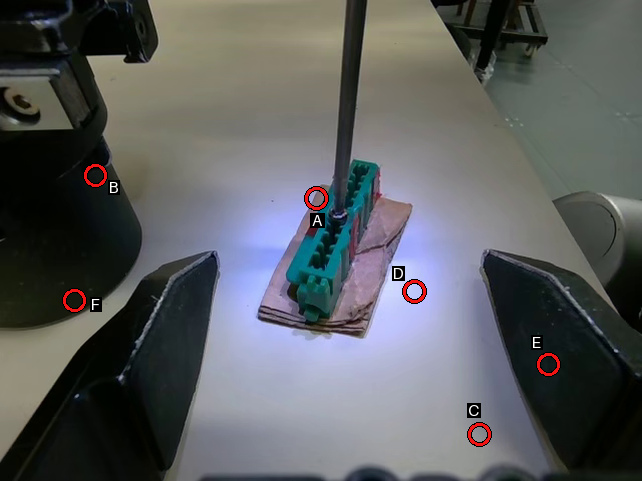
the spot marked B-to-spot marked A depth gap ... 36 mm
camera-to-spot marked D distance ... 101 mm
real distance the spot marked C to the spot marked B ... 98 mm
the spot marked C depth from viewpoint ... 77 mm
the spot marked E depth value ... 74 mm
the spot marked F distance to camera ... 95 mm
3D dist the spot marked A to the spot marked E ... 76 mm
